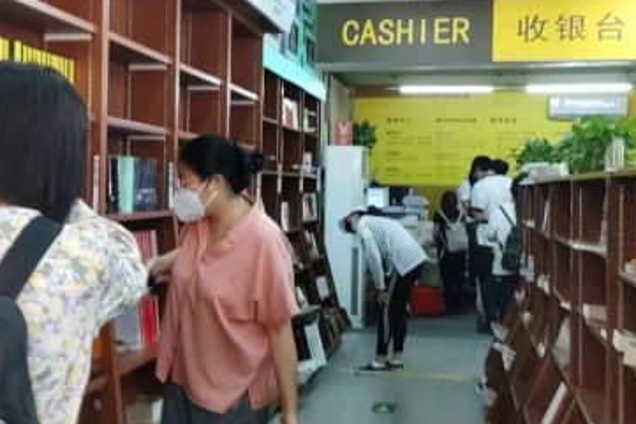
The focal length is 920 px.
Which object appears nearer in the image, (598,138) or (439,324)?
(598,138)

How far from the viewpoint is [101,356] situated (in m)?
3.53

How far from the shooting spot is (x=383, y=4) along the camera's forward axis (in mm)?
8690

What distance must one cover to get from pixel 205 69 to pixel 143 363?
6.64 feet

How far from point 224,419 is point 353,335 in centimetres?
648

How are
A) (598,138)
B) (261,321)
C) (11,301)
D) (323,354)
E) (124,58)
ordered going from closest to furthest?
(11,301), (261,321), (124,58), (598,138), (323,354)

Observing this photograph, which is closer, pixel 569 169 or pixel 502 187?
pixel 569 169

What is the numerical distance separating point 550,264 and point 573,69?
308 inches

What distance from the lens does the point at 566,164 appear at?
5888mm

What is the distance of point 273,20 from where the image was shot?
18.9ft

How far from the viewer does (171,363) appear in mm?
2898

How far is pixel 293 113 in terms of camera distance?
25.6ft

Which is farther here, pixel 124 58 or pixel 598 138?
pixel 598 138

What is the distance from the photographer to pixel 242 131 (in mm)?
6171

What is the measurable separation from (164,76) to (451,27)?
15.6 feet

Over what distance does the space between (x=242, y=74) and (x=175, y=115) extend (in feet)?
5.90

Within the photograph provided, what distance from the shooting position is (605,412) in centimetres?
314

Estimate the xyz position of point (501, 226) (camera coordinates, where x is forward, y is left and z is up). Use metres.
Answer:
(8.91, -1.71, -0.13)

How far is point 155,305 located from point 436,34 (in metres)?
5.10

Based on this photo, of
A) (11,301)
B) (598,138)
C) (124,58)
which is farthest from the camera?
(598,138)

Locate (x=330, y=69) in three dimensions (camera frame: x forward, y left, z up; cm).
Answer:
(923, -12, 144)

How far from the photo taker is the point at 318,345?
22.9 ft

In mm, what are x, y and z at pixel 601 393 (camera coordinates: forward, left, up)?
(3538, -1028, -660)
